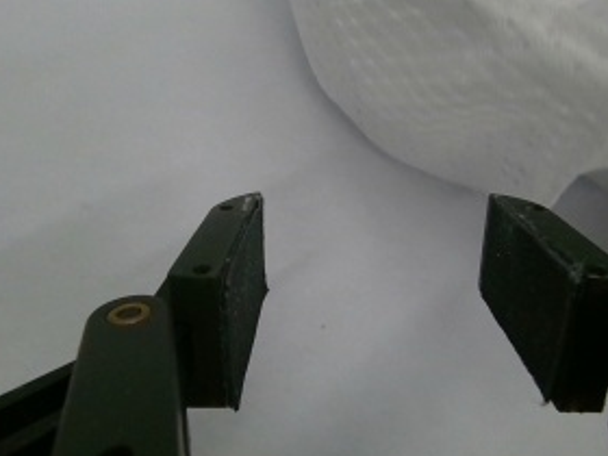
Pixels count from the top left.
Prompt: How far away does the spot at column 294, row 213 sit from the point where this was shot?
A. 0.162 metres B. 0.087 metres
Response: A

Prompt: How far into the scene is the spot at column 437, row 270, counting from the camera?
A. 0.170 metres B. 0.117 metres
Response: A

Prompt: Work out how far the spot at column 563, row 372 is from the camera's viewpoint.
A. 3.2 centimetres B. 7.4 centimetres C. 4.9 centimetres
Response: B

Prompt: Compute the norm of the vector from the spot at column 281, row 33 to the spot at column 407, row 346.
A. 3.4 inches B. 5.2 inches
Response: B

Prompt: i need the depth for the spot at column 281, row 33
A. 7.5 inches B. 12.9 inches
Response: A

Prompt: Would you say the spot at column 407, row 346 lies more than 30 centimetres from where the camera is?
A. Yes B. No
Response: B

